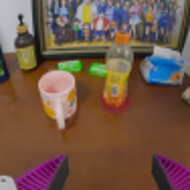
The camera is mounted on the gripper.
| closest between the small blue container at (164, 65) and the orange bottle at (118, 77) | the orange bottle |
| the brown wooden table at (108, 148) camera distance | 41.2 cm |
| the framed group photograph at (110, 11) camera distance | 58.5 cm |
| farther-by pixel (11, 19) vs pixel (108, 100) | 13.1 cm |
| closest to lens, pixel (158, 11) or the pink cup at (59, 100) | the pink cup at (59, 100) |
